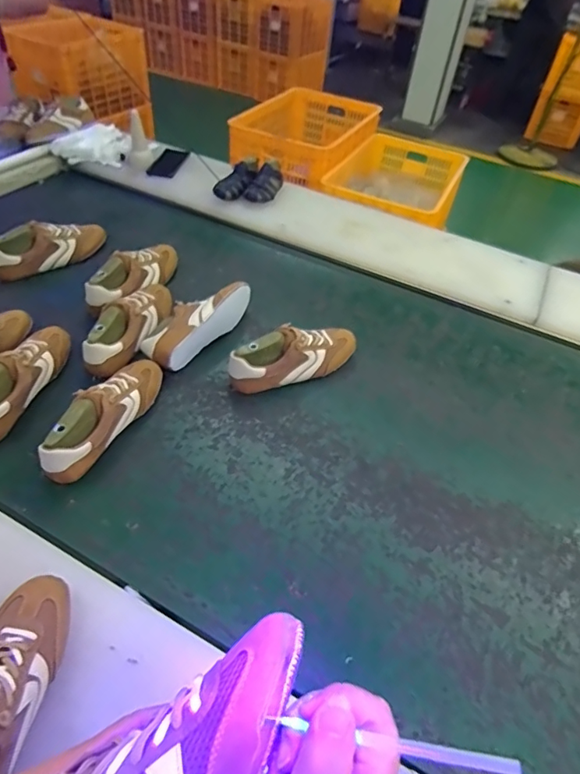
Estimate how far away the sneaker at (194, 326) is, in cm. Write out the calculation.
Edge pixels: (149, 359), (247, 283)
True size across the line of sight ≈ 23.8 cm
Size in pixels = √((247 − 149)² + (359 − 283)²) = 124 px
Focal length ≈ 480 px
Depth = focal length × true size / size in pixels = 480 × 23.8 / 124 = 92.1 cm
